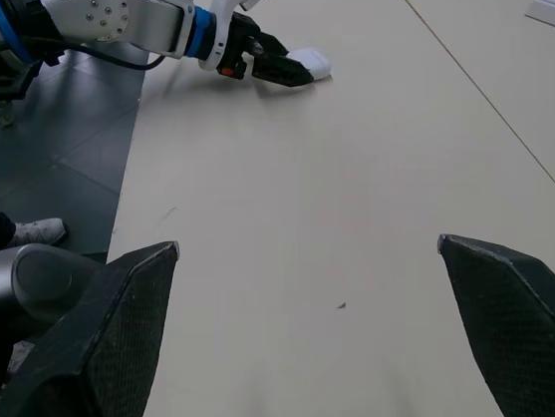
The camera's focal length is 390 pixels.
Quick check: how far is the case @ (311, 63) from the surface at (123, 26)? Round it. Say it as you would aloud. Twenty centimetres
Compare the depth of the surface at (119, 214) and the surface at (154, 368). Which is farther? The surface at (119, 214)
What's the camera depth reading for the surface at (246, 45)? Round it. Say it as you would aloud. Forty centimetres
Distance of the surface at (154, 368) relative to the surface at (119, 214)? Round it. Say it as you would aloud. Twenty-six centimetres
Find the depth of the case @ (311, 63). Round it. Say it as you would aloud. Forty-four centimetres
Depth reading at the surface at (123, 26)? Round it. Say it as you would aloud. Thirty-five centimetres
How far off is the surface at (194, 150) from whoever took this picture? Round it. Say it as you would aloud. Thirty-seven centimetres
